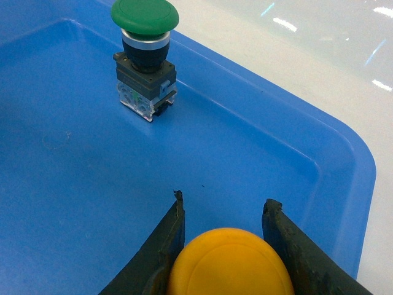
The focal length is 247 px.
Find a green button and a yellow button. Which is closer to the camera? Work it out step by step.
Green button: at (144, 43), depth ≈ 13.8 cm
Yellow button: at (230, 265), depth ≈ 6.9 cm
Depths: 6.9 < 13.8
Closer: yellow button
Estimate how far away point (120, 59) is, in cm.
16.3
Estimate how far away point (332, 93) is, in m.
0.258
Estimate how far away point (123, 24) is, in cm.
13.1
